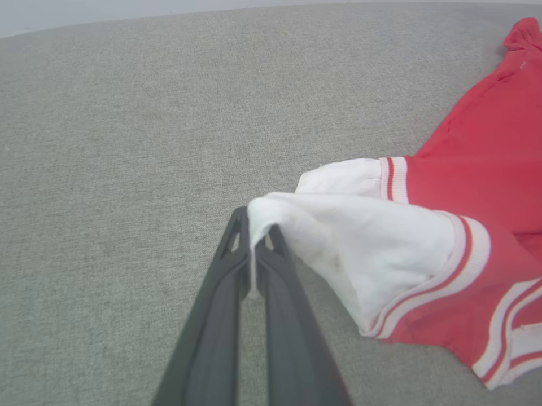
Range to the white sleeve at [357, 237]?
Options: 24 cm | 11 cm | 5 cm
11 cm
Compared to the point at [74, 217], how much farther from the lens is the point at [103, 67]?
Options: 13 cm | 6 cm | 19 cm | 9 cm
9 cm
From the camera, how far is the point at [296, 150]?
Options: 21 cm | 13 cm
21 cm
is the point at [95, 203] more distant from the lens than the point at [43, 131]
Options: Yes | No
No
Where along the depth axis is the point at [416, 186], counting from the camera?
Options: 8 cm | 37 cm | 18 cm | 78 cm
18 cm
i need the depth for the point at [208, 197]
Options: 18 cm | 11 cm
18 cm
